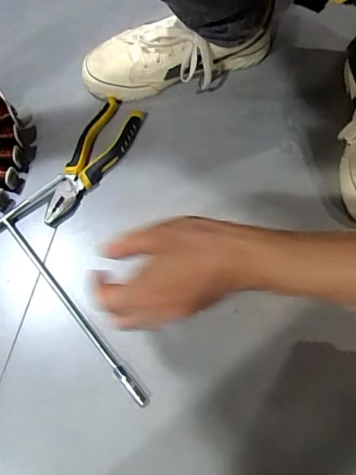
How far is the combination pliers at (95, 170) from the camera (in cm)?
51.5
